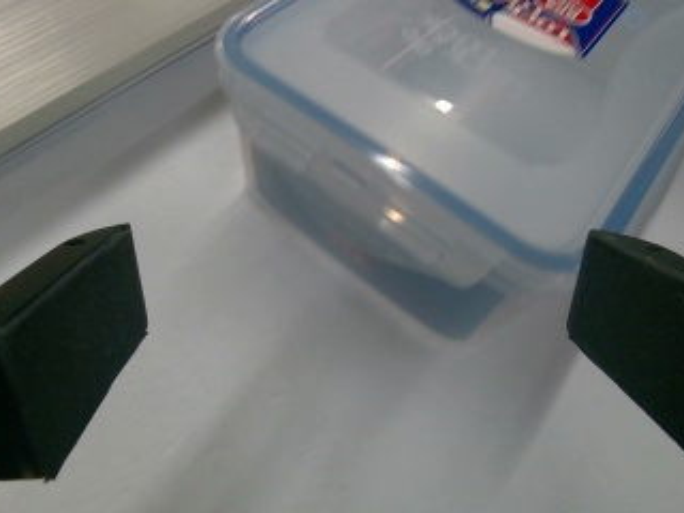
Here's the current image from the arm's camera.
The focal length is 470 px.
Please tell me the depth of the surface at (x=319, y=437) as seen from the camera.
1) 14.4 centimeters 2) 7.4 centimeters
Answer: 1)
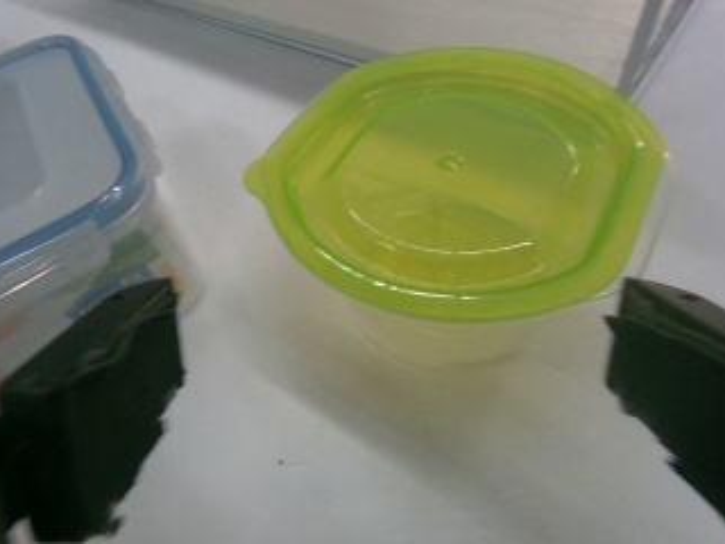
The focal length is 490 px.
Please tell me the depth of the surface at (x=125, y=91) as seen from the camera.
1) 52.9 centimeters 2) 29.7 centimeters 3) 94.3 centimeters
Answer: 2)
